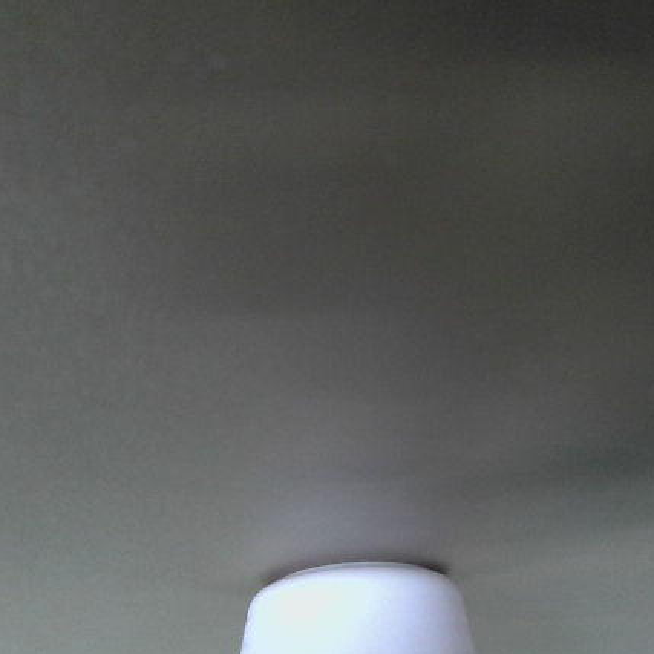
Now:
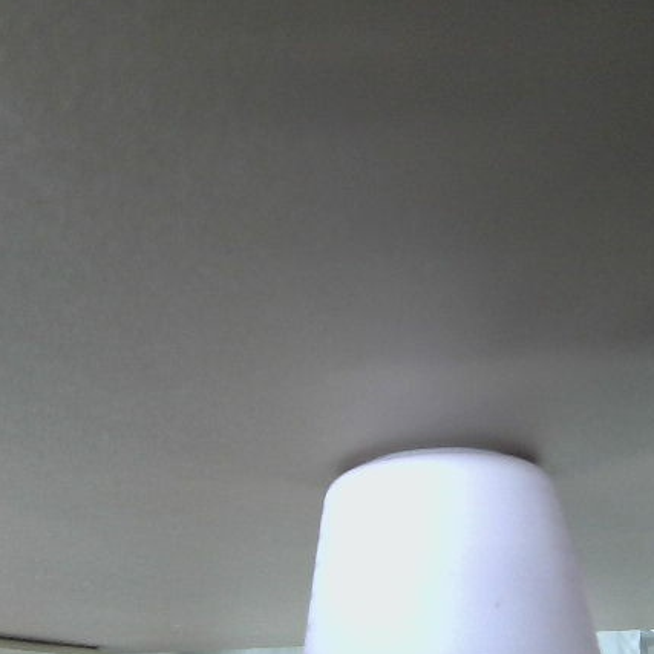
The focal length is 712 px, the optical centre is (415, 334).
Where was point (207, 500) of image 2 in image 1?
[144, 610]
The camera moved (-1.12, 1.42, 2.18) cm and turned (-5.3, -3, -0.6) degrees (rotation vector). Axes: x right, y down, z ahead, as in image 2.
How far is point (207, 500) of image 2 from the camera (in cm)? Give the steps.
Match in image 1: (144, 610)
Lens distortion: small
Corrected for the turn = (144, 610) rotated by (5.3, 3, 0.6) degrees = (191, 530)
Parallax in y = 530 - 500 = 30 px
Pixels from centre = 530 - 334 = 196 px
Depth = (focal length · move down - pixels from centre · move ahead) / parallax = (712 · 1.42 - 196 · 2.18) / 30 = (1011.04 - 427.28) / 30 = 583.76 / 30 = 19.5 cm
